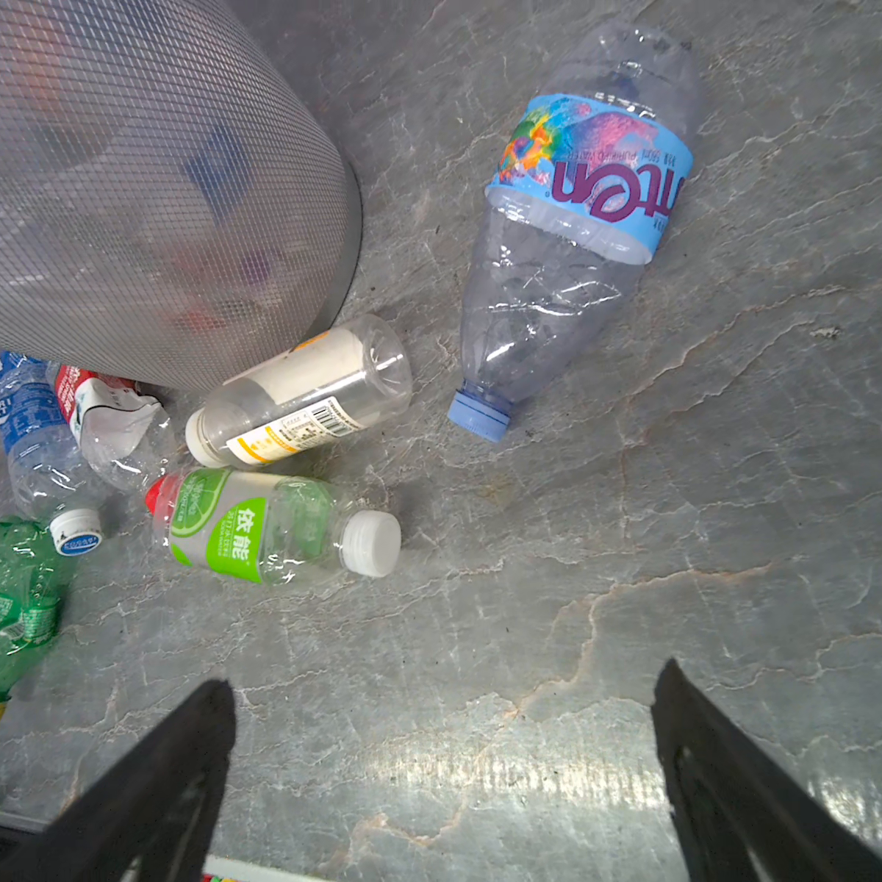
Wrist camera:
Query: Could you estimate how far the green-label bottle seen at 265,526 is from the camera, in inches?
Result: Roughly 11 inches.
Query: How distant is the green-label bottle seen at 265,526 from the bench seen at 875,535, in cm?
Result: Around 28 centimetres, point to point.
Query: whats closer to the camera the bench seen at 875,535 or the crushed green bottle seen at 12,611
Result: The bench is closest.
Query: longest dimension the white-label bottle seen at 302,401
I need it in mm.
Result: 155 millimetres or so.
